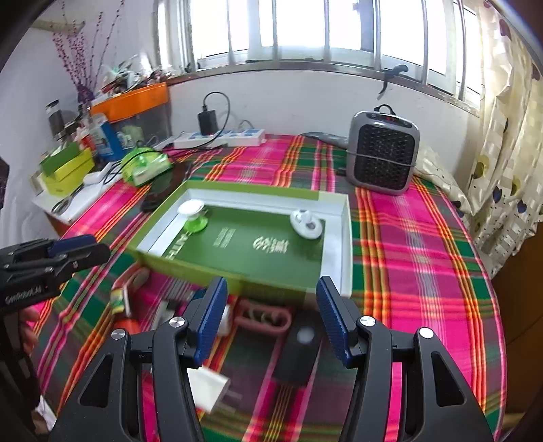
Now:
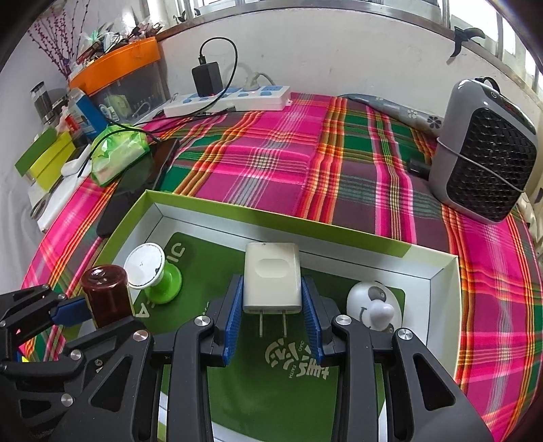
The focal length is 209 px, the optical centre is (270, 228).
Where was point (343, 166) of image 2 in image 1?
[294, 173]
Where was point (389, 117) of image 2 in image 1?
[332, 145]
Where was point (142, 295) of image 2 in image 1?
[183, 229]
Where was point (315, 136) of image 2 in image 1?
[279, 160]
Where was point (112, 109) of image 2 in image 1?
[130, 137]
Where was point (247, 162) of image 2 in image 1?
[239, 173]
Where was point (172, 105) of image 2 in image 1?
[180, 140]
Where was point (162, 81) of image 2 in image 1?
[167, 120]
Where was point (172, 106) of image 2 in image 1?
[180, 140]
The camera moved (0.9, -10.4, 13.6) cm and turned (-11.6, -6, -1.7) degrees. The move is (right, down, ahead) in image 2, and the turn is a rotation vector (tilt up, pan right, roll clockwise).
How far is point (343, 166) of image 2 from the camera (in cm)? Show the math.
In image 1: (294, 173)
Lens distortion: too large to triangulate
Depth ≈ 19.3 cm
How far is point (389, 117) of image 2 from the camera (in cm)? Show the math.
In image 1: (332, 145)
Lens distortion: too large to triangulate
Depth ≈ 27.7 cm
